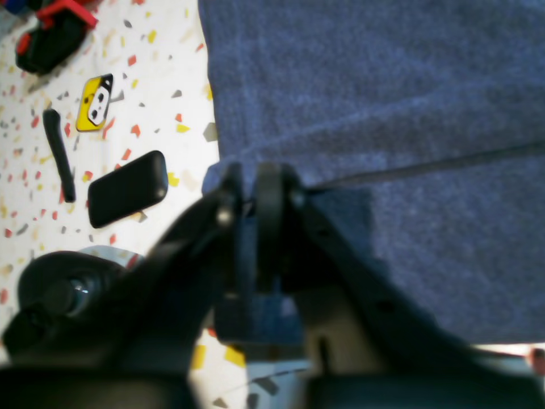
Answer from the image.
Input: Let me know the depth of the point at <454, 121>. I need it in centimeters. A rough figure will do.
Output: 13 centimeters
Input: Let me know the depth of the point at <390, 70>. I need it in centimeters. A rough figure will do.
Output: 15 centimeters
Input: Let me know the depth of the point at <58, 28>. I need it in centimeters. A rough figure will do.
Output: 28 centimeters
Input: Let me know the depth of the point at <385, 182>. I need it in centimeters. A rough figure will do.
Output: 14 centimeters
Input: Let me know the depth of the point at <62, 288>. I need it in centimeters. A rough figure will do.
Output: 15 centimeters
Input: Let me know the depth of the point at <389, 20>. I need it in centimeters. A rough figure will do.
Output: 16 centimeters
